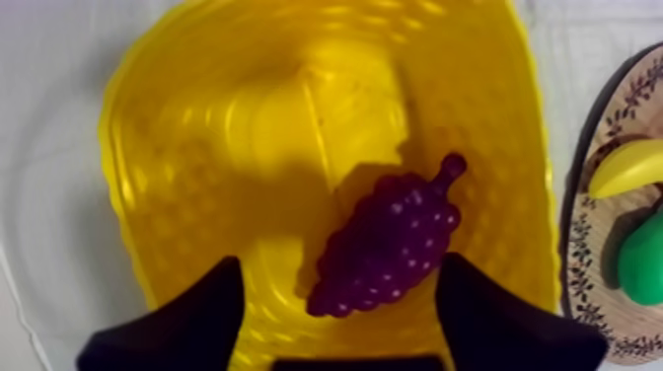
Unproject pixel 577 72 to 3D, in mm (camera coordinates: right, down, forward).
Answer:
(190, -89, 239)

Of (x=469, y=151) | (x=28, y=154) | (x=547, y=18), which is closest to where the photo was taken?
(x=469, y=151)

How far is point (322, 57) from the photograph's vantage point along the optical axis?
9.53 inches

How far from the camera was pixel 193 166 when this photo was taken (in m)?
0.22

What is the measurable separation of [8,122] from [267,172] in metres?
0.27

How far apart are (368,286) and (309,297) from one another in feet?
0.18

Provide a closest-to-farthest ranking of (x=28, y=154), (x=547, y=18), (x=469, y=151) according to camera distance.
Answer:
(x=469, y=151) < (x=547, y=18) < (x=28, y=154)

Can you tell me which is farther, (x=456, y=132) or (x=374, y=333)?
(x=374, y=333)

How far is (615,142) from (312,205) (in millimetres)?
243

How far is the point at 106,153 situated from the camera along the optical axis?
0.472 feet

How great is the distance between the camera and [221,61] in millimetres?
204

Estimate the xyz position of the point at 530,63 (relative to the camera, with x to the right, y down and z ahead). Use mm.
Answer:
(83, -52, 138)

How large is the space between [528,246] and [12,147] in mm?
416

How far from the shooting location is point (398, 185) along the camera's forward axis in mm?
215

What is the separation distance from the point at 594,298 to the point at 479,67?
9.39 inches

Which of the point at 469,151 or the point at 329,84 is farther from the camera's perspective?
the point at 329,84

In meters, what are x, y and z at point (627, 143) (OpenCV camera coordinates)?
(0.227, -0.034, 0.226)

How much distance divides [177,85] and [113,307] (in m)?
0.22

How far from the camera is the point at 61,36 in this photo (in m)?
0.24

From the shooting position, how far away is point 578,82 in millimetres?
241

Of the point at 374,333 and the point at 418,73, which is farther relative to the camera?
the point at 374,333

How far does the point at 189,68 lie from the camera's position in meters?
0.18

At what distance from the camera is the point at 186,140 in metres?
0.22
